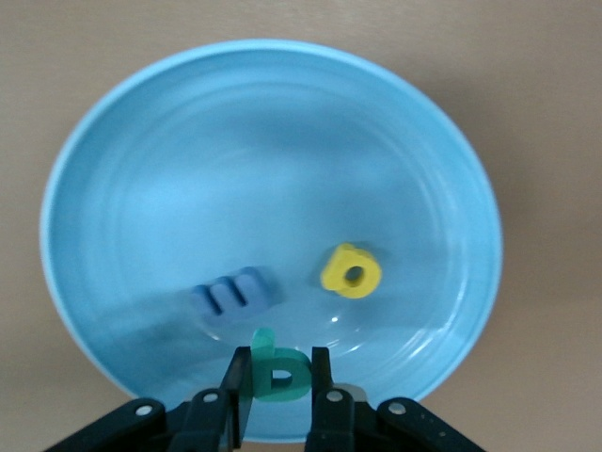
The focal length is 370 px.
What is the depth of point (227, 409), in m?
0.113
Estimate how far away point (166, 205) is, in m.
0.165
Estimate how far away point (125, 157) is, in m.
0.150
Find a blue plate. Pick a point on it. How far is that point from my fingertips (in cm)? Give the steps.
Where the fingertips would meet: pixel (281, 368), depth ≈ 16.4 cm
Blue plate: pixel (264, 152), depth ≈ 15.7 cm
Ahead = object depth - fingertip depth = 15.7 - 16.4 = -0.7 cm
Right of the fingertips ≈ -0.6 cm
Down from the fingertips ≈ -9.6 cm
Distance = sqrt(ahead^2 + right^2 + down^2) = sqrt((-0.7)^2 + (-0.6)^2 + (-9.6)^2) = 9.6 cm
